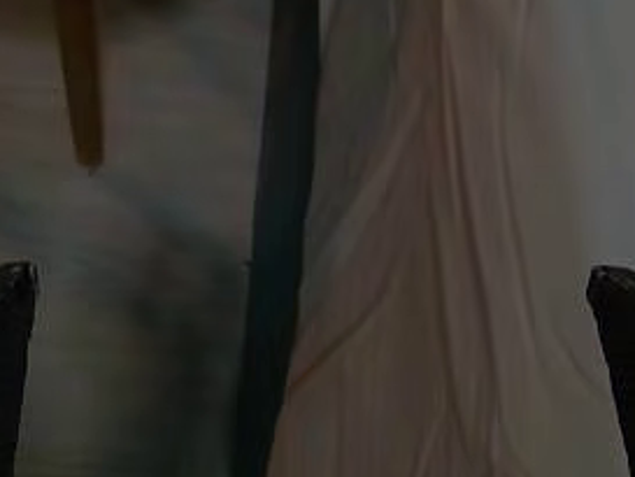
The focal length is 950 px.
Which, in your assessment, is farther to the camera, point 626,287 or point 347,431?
point 347,431

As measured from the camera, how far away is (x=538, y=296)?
12.93 inches

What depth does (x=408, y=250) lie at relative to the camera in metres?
0.410

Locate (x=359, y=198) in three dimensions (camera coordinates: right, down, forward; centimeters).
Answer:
(2.0, -2.1, 46.9)

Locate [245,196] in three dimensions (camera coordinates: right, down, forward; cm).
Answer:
(-6.2, -3.7, 78.5)

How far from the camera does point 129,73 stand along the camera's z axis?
79.1cm

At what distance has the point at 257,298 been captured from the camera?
2.309 feet

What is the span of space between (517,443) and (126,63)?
22.56 inches

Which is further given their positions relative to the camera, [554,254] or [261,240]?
[261,240]

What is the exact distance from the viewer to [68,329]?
703mm

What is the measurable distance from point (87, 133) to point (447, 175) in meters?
0.423

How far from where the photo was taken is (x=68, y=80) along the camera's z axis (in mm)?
701

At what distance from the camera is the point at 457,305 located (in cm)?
36.3

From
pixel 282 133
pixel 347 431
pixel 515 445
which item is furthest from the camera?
pixel 282 133

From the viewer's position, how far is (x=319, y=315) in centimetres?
48.6

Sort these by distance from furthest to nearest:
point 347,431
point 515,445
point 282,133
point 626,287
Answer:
point 282,133 > point 347,431 > point 515,445 > point 626,287

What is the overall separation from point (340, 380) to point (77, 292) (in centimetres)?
33.3

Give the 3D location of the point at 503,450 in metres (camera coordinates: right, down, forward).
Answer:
(0.060, 0.069, 0.319)

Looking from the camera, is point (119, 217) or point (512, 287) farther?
point (119, 217)

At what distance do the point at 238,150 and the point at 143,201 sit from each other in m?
0.097

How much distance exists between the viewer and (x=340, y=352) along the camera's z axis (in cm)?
45.6

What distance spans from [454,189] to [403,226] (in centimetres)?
4.4

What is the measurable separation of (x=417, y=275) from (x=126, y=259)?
0.389m
